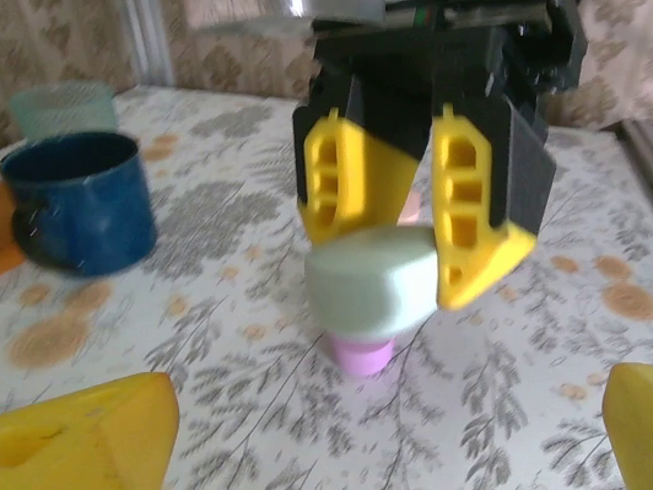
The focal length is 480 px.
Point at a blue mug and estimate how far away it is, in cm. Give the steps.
Pixel: (82, 217)
Edges: (13, 220), (147, 191)
Apparent span = sqrt((147 - 13)^2 + (220 - 191)^2) = 137 px
Physical span ≈ 8.8 cm
Distance from the camera = focal length * physical span / apparent span = 480 * 8.8 / 137 = 30.8 cm
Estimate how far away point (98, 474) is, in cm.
6.8
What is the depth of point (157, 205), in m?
0.447
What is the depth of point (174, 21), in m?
0.736
